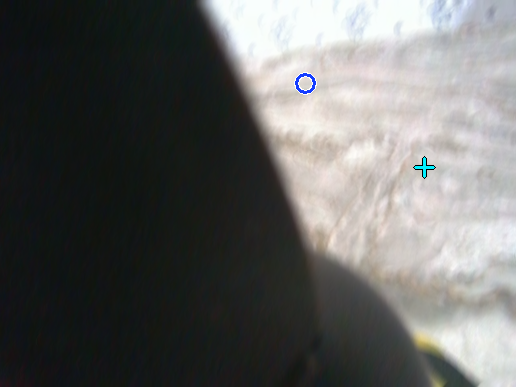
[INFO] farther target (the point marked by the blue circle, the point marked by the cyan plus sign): The point marked by the blue circle.
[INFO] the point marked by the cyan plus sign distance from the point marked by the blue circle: 8.6 inches.
